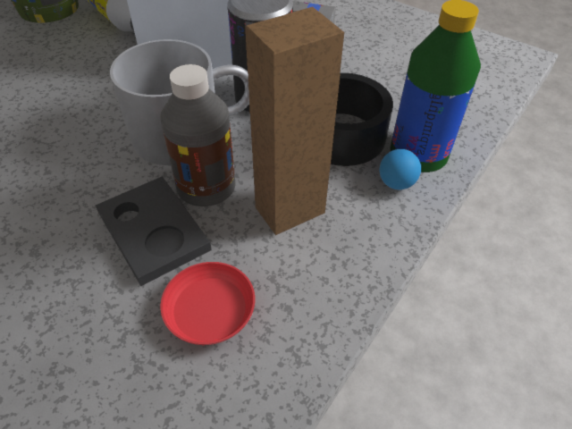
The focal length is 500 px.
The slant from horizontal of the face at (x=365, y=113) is 90 degrees.
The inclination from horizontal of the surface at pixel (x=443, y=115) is 90 degrees.
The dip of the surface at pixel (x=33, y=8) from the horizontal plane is 83 degrees.
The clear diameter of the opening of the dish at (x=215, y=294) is 7.2 cm.
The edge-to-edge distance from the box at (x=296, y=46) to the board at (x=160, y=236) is 5.8 cm.
